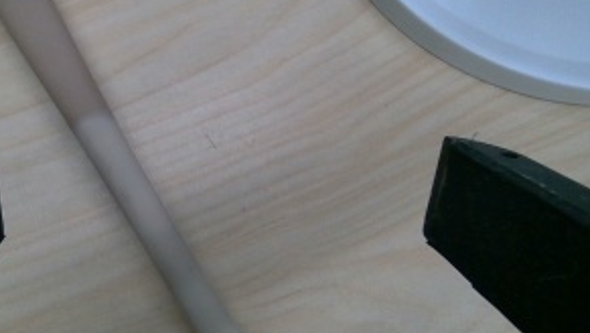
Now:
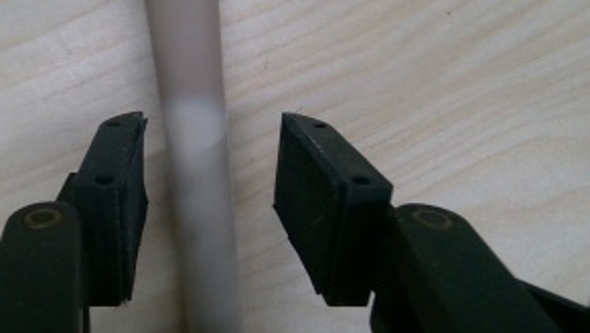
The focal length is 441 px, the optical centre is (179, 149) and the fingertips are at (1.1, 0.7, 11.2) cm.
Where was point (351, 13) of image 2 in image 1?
[314, 105]
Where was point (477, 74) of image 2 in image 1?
[410, 148]
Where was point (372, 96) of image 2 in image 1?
[332, 164]
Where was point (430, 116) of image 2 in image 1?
[376, 179]
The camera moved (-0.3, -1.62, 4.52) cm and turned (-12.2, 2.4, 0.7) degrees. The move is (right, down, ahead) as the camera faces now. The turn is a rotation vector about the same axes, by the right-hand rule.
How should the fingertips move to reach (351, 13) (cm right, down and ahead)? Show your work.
Same point in image 1: (314, 105)
Lens distortion: small
With the camera's turn undone = (314, 105) rotated by (12.2, -2.4, -0.7) degrees = (298, 6)
Parallax in x = 298 - 351 = -53 px
Pixels from centre = 298 - 179 = 119 px
Depth = (focal length × move right - pixels from centre × move ahead) / parallax = (441 × (-0.3) - 119 × 4.52) / (-53) = (-132.3 - 537.88) / (-53) = -670.18 / (-53) = 12.6 cm
Right of the camera = (x - centre x) × depth / focal length = (351 - 179) × 12.6 / 441 = 4.9 cm
Down from the camera = (y - centre y) × depth / focal length = (13 - 149) × 12.6 / 441 = -3.9 cm
Offset = (right, down, depth) - fingertips = (4.9, -3.9, 12.6) - (1.1, 0.7, 11.2) = (3.8, -4.6, 1.4) cm
Would the fingertips close on that exact spot? no
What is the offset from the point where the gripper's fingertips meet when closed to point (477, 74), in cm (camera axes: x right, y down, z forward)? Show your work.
Same point in image 1: (410, 148)
Lens distortion: small
With the camera's turn undone = (410, 148) rotated by (12.2, -2.4, -0.7) degrees = (391, 51)
Parallax in x = 391 - 477 = -86 px
Pixels from centre = 391 - 179 = 212 px
Depth = (focal length × move right - pixels from centre × move ahead) / parallax = (441 × (-0.3) - 212 × 4.52) / (-86) = (-132.3 - 958.24) / (-86) = -1090.54 / (-86) = 12.7 cm
Right of the camera = (x - centre x) × depth / focal length = (477 - 179) × 12.7 / 441 = 8.6 cm
Down from the camera = (y - centre y) × depth / focal length = (74 - 149) × 12.7 / 441 = -2.2 cm
Offset = (right, down, depth) - fingertips = (8.6, -2.2, 12.7) - (1.1, 0.7, 11.2) = (7.5, -2.9, 1.5) cm
Would the fingertips close on that exact spot? no
